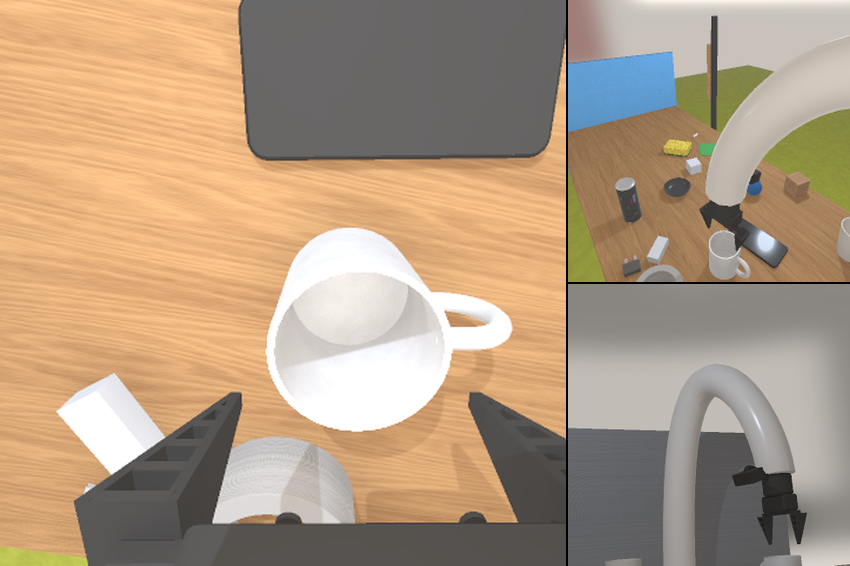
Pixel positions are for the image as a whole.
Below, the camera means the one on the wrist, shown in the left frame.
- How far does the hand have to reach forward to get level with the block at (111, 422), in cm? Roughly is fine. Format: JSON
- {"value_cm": 8}
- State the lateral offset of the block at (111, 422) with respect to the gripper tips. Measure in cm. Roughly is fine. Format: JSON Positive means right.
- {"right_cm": -14}
